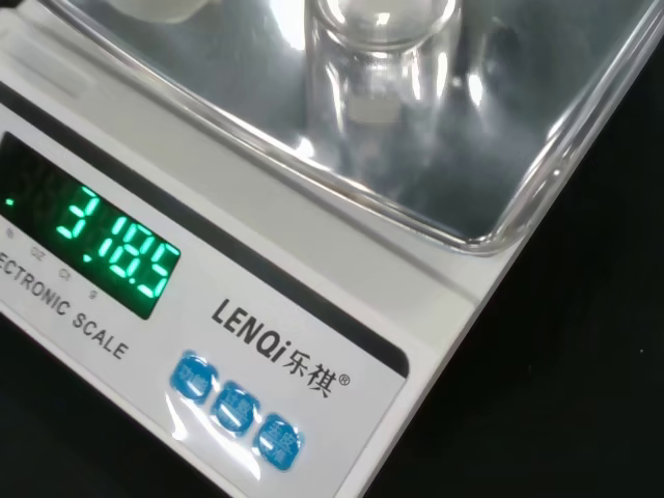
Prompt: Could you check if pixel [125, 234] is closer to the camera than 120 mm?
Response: No.

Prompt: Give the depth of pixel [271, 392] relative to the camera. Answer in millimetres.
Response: About 185 mm.

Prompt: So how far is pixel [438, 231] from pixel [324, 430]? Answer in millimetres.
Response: About 65 mm.

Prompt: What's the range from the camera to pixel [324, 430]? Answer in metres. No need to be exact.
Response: About 0.18 m.

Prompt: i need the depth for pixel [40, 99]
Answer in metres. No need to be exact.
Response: About 0.21 m.

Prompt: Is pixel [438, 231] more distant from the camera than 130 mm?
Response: Yes.

